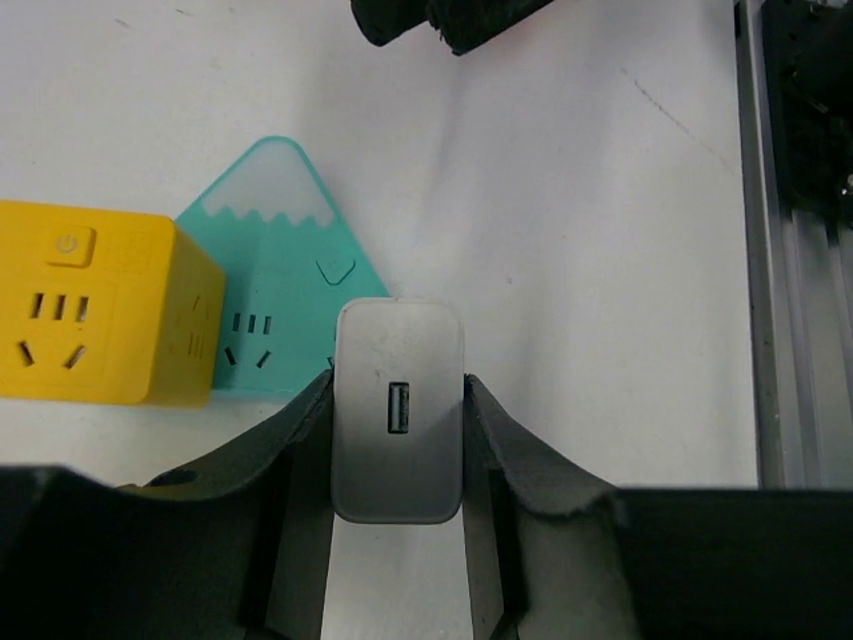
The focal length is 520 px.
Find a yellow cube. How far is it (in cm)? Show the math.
Pixel: (111, 310)
Endpoints: (101, 401), (114, 213)
Size in pixels = √((114 − 101)² + (401 − 213)²) = 188 px
Physical size ≈ 5.7 cm
Distance = focal length × physical size ÷ size in pixels = 520 × 5.7 ÷ 188 = 15.8 cm
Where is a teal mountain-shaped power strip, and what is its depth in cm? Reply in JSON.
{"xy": [268, 220], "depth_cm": 22.5}
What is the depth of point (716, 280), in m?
0.29
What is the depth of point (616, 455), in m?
0.25
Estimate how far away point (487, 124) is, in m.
0.32
